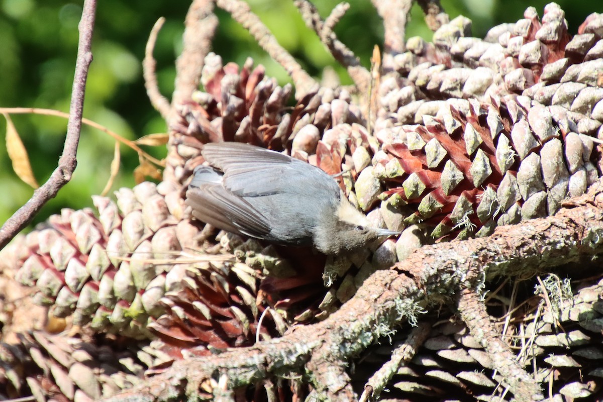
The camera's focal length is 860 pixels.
distance from camera to the dry brown leaf located at column 112, row 169? ~41.7 cm.
Of the spiky pine cone located at column 127, row 263 and the bare twig located at column 151, row 73, which has the smaller depth? The spiky pine cone.
Need depth of the gray bird from the camera. ~40.2 cm.
I'd like to know the distance between the dry brown leaf located at column 112, row 169 and the bare twig located at column 151, row 73. ~7.5 cm.
Distance of the spiky pine cone located at column 127, row 263 relative to the gray bird located at column 275, row 200? ~7.3 cm.
I'd like to know the distance between point column 600, row 274 and the yellow dried leaf located at column 18, row 154. ~25.3 cm.
In this picture, how far from the camera is the yellow dried leaf located at column 18, row 154? ~38.6 cm.
Quick check: how far is point column 533, row 182 from point column 142, row 223? ~17.1 cm.
